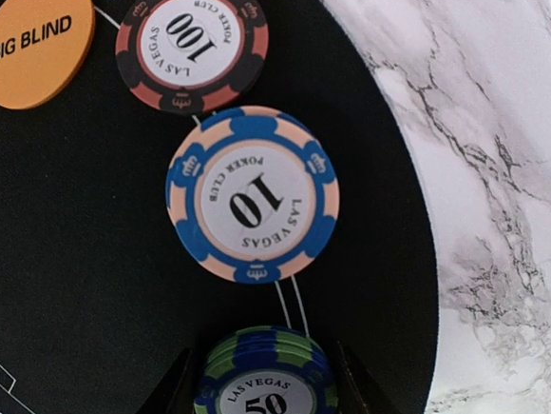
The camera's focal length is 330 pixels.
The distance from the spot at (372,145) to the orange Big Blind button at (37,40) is 113 millimetres.
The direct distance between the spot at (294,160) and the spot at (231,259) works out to 27 millimetres.
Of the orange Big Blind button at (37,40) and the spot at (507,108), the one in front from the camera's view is the orange Big Blind button at (37,40).
